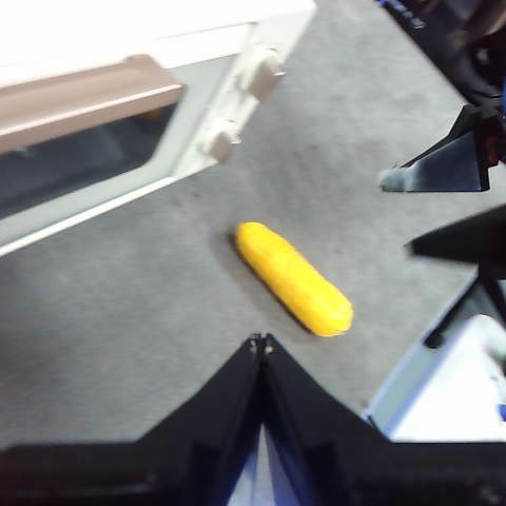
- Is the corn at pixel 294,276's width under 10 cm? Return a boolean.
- true
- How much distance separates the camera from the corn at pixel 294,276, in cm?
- 42.9 cm, roughly.
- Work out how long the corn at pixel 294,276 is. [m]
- Around 0.139 m long.
